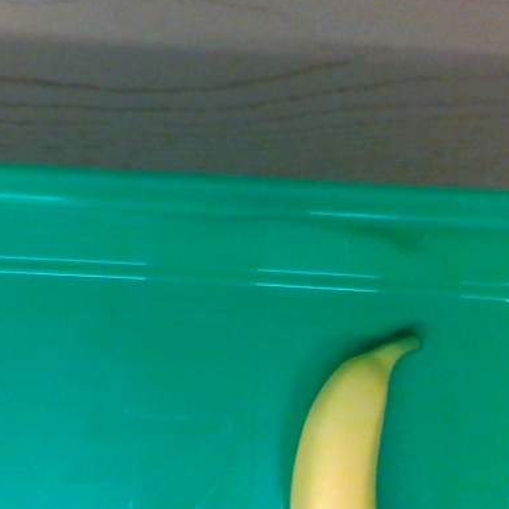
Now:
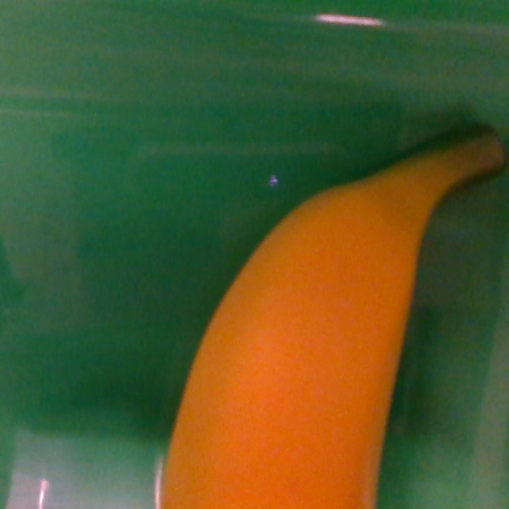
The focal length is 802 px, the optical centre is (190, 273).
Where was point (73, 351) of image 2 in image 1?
[245, 427]
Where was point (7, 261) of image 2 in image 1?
[218, 390]
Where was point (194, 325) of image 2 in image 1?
[295, 415]
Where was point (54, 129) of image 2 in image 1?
[237, 336]
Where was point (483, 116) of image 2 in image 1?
[410, 327]
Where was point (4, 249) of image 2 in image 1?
[217, 385]
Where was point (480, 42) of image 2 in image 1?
[407, 298]
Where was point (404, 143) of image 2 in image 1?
[379, 338]
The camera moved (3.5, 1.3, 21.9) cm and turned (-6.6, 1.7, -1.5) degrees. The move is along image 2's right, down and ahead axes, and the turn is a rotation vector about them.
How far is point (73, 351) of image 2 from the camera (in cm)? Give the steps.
Match in image 1: (245, 427)
Lens distortion: small
Without the rotation = (245, 427) rotated by (6.6, -1.7, 1.5) degrees = (218, 334)
Disparity in x = 218 − 73 = 145 px
Pixels from centre = 218 − 190 = 28 px
Depth = (focal length × move right − pixels from centre × move ahead) ÷ disparity = (802 × 3.5 − 28 × 21.9) ÷ 145 = (2807 − 613.2) ÷ 145 = 2193.8 ÷ 145 = 15.1 cm
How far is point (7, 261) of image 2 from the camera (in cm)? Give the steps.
Match in image 1: (218, 390)
Lens distortion: small
Without the rotation = (218, 390) rotated by (6.6, -1.7, 1.5) degrees = (192, 297)
Disparity in x = 192 − 7 = 185 px
Pixels from centre = 192 − 190 = 2 px
Depth = (focal length × move right − pixels from centre × move ahead) ÷ disparity = (802 × 3.5 − 2 × 21.9) ÷ 185 = (2807 − 43.8) ÷ 185 = 2763.2 ÷ 185 = 14.9 cm
